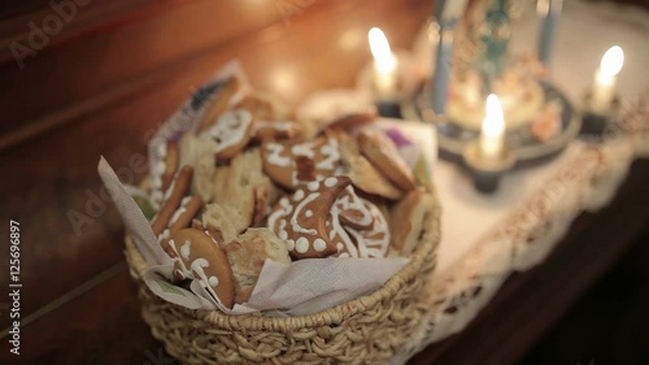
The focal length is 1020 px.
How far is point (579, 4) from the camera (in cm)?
121.0
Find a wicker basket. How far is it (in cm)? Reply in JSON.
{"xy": [300, 334], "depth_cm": 70.1}
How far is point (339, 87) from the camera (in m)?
1.078
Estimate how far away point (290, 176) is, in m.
0.784
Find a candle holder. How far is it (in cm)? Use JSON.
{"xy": [514, 137], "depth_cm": 94.0}
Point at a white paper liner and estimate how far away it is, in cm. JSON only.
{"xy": [274, 276], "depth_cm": 68.7}
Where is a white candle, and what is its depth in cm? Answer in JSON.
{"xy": [492, 130], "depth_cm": 88.9}
